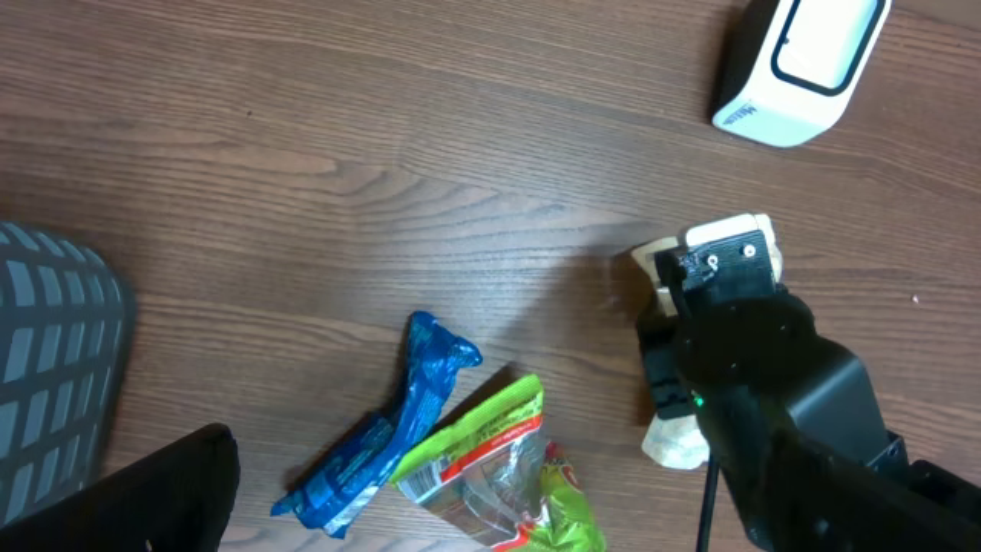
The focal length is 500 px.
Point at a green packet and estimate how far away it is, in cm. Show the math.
Position in the image: (485, 474)
Edge pixels: (437, 515), (567, 462)
Apparent size = sqrt((567 - 437)**2 + (515 - 462)**2) = 140 px
Actual size ~ 10.6 cm
Distance = focal length * actual size / apparent size = 500 * 10.6 / 140 = 37.9 cm
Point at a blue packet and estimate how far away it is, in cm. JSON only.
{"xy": [331, 496], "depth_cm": 34.3}
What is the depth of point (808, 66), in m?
0.386
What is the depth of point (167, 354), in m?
0.363
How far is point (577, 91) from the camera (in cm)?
42.5
